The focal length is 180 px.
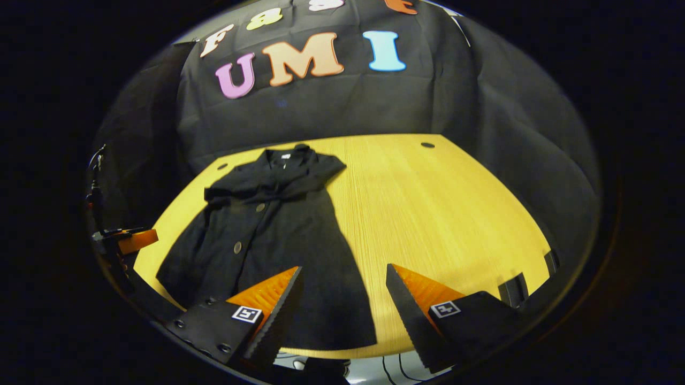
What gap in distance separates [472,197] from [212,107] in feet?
4.225

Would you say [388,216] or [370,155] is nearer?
[388,216]

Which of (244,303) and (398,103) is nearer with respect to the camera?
(244,303)

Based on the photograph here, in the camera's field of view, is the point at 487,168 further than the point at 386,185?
Yes

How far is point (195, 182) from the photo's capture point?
0.568 m

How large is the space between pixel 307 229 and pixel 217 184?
292 mm

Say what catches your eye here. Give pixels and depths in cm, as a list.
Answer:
- garment [278, 230]: 29.4 cm
- table [439, 214]: 29.0 cm

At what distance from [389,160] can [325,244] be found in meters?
0.364

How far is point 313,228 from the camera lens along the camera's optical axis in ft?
0.948

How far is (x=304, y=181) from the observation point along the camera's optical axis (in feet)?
1.158

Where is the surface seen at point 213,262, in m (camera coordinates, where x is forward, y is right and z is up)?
(0.233, -0.218, -0.104)

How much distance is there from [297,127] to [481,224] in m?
0.865

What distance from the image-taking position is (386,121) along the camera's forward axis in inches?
27.43

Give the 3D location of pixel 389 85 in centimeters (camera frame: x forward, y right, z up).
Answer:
(56.8, 22.2, 61.3)

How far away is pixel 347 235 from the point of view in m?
0.274

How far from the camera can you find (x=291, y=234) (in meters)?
0.283

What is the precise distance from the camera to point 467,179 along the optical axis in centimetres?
37.1

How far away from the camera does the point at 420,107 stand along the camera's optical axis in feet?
1.991
